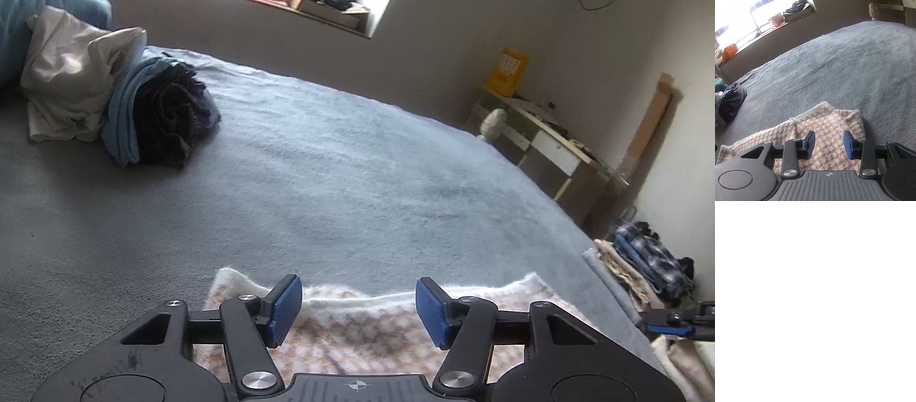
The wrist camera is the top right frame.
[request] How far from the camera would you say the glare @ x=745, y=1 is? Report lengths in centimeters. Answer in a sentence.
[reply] The distance from the camera to the glare @ x=745, y=1 is 150.6 centimeters.
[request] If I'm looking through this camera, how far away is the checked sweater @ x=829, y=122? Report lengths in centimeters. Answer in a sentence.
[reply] The camera is separated from the checked sweater @ x=829, y=122 by 27.8 centimeters.
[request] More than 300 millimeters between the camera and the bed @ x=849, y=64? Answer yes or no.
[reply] yes
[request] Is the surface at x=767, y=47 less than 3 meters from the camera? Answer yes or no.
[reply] yes
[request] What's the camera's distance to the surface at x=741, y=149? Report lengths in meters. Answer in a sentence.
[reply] The range from the camera to the surface at x=741, y=149 is 0.300 meters.
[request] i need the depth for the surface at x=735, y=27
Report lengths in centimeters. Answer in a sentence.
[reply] The depth of the surface at x=735, y=27 is 171.5 centimeters.
